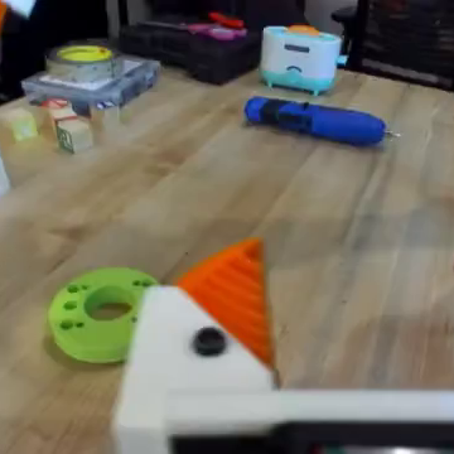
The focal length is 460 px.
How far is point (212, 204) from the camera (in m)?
0.516
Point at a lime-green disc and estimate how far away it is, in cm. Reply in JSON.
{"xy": [101, 313], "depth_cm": 37.2}
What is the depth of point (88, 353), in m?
0.327
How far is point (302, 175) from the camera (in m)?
0.584
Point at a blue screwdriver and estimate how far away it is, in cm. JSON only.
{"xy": [315, 120], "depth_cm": 64.9}
